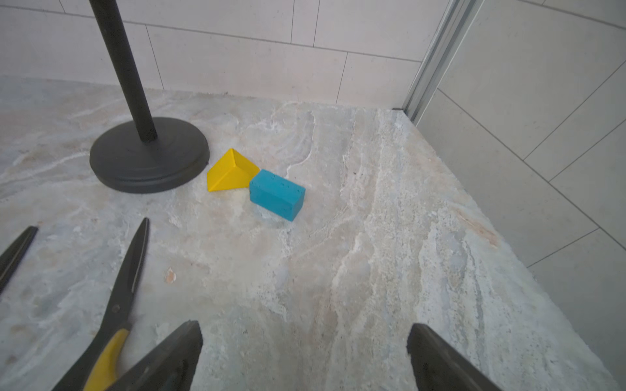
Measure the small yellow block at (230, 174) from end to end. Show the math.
Actual size ≈ 4.2 cm
Edge pixels: (219, 190), (244, 157)
Size in the image = √((244 - 219)² + (190 - 157)²) = 41 px
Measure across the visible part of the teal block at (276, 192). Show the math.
Actual size ≈ 3.3 cm
Edge pixels: (268, 209), (283, 178)
Size in the image = √((283 - 268)² + (209 - 178)²) = 34 px
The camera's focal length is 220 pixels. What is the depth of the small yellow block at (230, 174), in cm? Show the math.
Depth = focal length × actual size / size in the image = 220 × 4.2 / 41 = 22.5 cm
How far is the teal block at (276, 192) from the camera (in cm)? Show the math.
Depth = focal length × actual size / size in the image = 220 × 3.3 / 34 = 21.4 cm
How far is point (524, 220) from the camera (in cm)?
27.4
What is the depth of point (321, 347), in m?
0.15
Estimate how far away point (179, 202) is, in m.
0.22
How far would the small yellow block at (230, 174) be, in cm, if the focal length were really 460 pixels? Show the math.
Depth = focal length × actual size / size in the image = 460 × 4.2 / 41 = 47.1 cm
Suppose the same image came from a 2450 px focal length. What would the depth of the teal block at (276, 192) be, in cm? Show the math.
Depth = focal length × actual size / size in the image = 2450 × 3.3 / 34 = 237.8 cm
